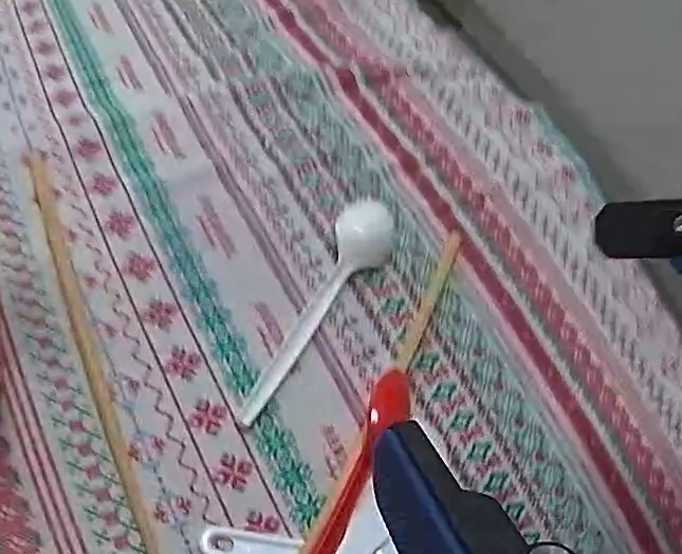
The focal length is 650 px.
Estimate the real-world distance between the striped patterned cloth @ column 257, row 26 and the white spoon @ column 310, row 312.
249 millimetres
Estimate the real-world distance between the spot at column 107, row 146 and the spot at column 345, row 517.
244 millimetres
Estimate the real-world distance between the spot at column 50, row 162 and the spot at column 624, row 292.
375 millimetres
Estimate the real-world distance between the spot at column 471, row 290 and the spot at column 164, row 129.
207 millimetres
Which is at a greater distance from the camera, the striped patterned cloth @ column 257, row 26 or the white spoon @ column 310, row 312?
the striped patterned cloth
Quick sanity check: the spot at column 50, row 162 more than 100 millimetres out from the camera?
yes
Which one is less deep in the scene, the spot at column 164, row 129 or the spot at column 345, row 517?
the spot at column 345, row 517
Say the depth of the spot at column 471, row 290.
376 millimetres
